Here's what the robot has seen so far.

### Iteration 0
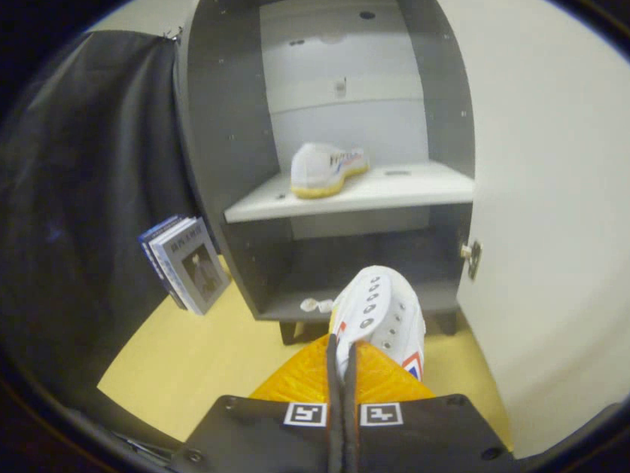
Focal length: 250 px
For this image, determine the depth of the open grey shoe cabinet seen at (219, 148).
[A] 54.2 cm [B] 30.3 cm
[B] 30.3 cm
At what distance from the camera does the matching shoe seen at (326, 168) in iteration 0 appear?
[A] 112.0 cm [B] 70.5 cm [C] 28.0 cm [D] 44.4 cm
[C] 28.0 cm
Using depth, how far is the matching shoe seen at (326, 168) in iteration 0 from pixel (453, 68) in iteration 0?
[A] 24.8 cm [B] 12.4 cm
[A] 24.8 cm

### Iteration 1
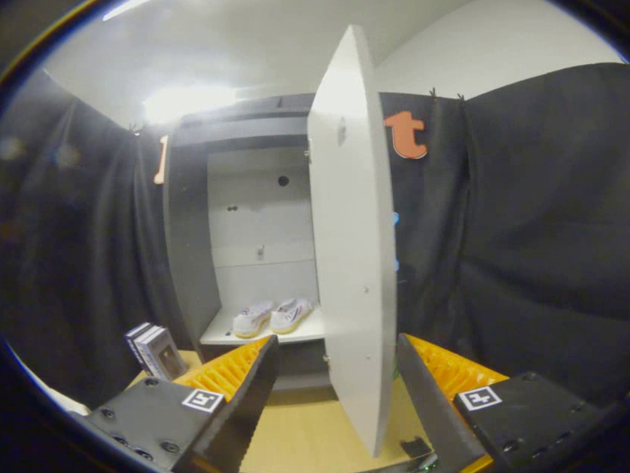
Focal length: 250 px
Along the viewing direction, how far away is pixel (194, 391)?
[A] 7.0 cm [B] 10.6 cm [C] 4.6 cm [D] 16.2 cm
[A] 7.0 cm
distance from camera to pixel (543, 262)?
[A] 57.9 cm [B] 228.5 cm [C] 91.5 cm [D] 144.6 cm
[A] 57.9 cm
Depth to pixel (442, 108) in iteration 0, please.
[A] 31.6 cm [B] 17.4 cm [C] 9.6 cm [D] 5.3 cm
[A] 31.6 cm

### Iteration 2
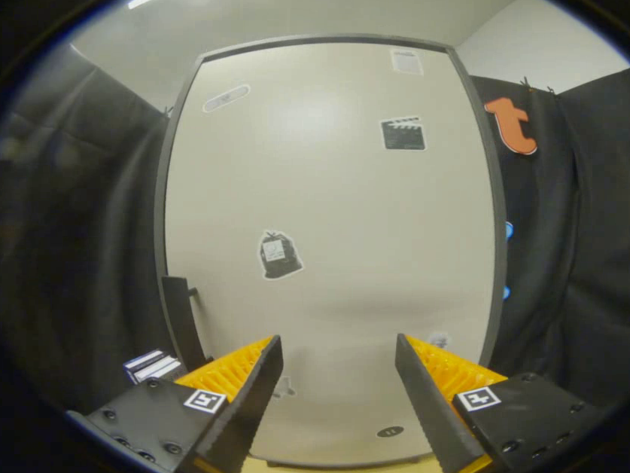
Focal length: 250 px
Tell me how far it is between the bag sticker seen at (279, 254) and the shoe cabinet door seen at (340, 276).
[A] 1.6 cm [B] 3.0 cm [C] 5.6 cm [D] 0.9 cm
[C] 5.6 cm
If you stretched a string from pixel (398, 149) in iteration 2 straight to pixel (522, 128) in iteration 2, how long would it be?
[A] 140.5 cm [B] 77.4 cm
[B] 77.4 cm
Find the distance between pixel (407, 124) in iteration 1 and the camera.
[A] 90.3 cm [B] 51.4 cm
[A] 90.3 cm
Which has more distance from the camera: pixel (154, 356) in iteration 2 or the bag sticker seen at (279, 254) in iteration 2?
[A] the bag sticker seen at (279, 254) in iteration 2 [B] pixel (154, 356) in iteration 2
[B] pixel (154, 356) in iteration 2
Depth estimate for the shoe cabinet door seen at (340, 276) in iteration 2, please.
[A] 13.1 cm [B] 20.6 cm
[B] 20.6 cm
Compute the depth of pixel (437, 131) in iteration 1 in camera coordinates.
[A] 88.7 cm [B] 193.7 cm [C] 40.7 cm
[A] 88.7 cm
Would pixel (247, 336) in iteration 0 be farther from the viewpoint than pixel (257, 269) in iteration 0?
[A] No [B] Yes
[B] Yes
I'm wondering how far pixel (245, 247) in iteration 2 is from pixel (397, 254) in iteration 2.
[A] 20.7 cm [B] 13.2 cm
[B] 13.2 cm
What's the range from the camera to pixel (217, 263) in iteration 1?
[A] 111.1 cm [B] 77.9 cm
[B] 77.9 cm
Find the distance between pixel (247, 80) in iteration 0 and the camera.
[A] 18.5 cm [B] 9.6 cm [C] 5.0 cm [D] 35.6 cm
[D] 35.6 cm
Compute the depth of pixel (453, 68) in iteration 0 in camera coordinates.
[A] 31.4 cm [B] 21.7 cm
[B] 21.7 cm
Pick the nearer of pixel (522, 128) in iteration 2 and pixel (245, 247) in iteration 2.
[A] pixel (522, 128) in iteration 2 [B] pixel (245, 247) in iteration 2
[B] pixel (245, 247) in iteration 2
